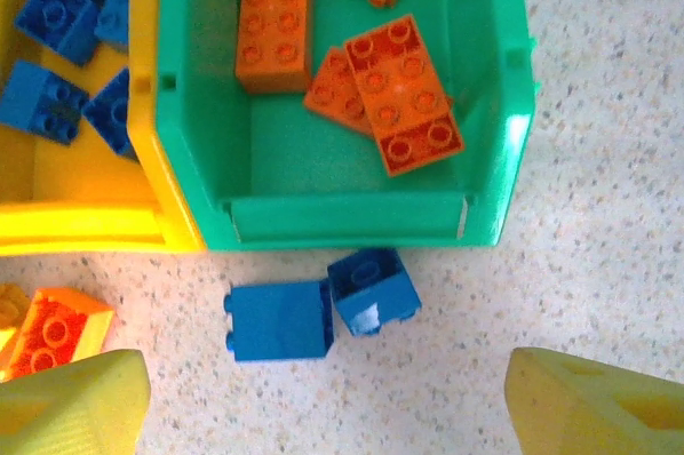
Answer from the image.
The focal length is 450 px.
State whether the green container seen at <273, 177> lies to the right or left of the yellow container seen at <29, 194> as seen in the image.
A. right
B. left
A
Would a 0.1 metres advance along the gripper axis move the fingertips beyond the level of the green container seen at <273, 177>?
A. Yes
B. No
B
